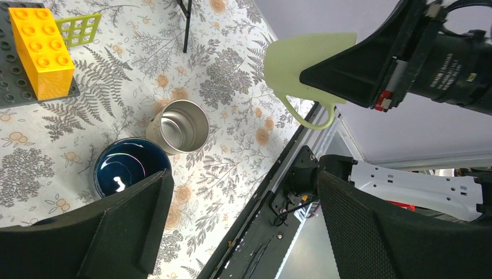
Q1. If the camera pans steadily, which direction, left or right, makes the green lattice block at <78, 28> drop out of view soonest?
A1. Right.

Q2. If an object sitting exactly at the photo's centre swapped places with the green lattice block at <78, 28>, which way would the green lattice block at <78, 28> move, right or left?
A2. Right.

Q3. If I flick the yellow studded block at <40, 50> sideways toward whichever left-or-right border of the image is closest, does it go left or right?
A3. Left.

